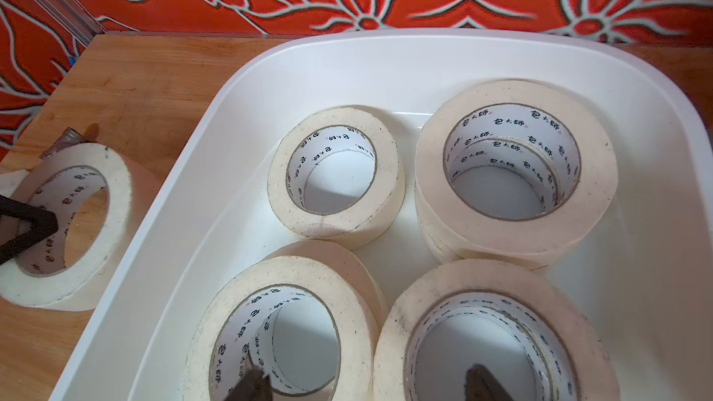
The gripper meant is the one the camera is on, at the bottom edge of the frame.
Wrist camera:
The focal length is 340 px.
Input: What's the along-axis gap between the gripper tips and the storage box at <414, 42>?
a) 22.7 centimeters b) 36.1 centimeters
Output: a
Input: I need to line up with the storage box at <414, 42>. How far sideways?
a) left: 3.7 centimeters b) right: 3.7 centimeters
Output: b
